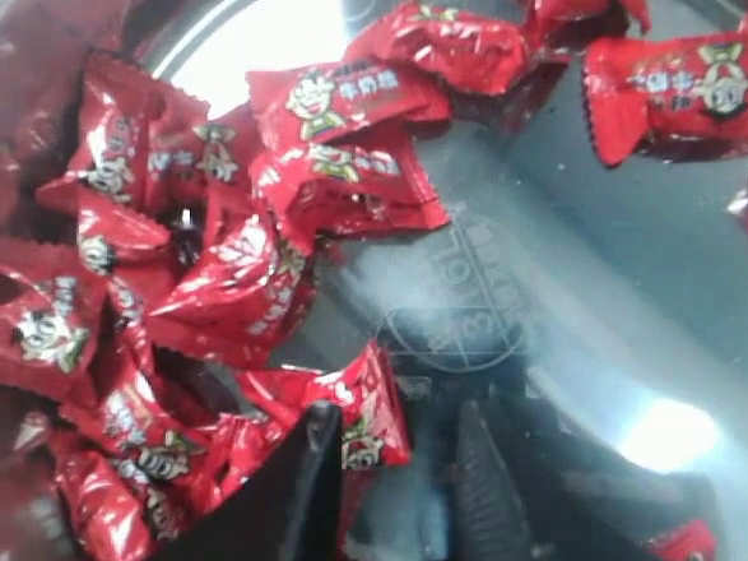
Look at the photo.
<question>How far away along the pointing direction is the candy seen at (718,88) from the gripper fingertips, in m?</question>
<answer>0.033</answer>
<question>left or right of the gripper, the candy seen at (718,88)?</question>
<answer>right</answer>
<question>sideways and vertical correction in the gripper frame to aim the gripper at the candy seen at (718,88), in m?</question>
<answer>0.065 right, 0.063 up</answer>
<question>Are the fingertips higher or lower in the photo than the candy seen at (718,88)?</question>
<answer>lower</answer>
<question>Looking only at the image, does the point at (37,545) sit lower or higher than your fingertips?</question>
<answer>lower</answer>
